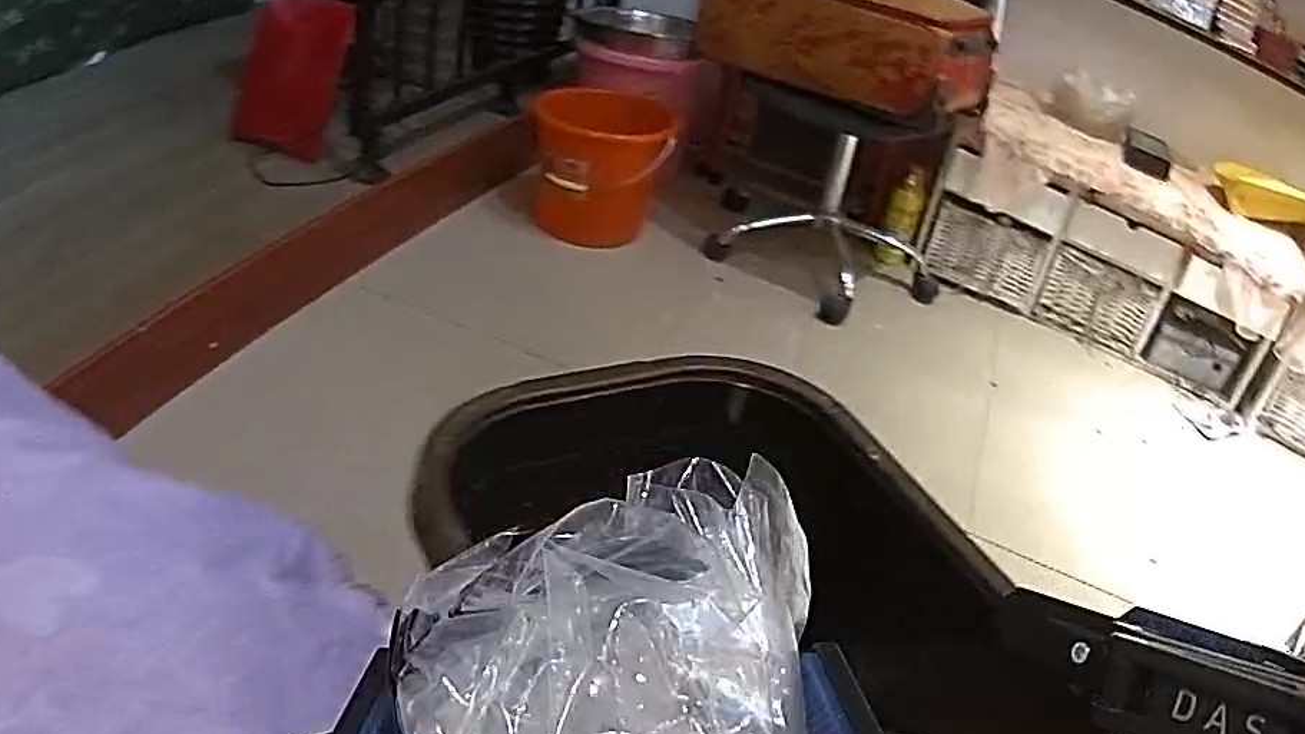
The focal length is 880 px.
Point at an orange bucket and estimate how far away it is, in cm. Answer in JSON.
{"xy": [605, 144], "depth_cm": 157.4}
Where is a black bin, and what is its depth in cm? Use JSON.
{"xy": [931, 668], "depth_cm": 36.4}
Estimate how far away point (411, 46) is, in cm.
159.0
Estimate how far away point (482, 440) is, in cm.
36.7
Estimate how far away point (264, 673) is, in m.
0.22
